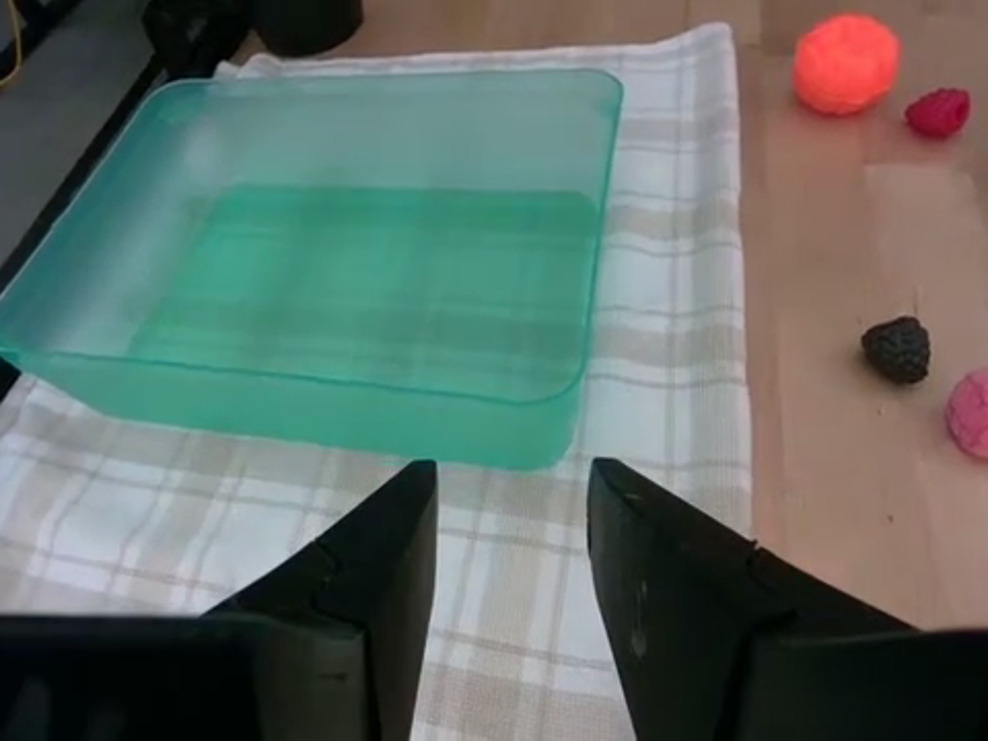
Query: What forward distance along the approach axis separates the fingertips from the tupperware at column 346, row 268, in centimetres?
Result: About 26cm along the axis.
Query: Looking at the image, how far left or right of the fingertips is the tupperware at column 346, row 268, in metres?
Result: Just about 0.07m to the left.
